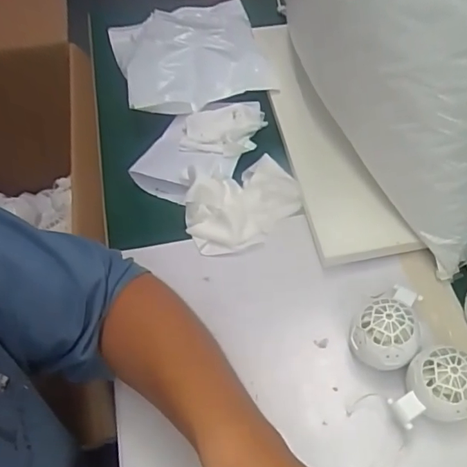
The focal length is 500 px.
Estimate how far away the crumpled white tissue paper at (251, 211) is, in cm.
54.1
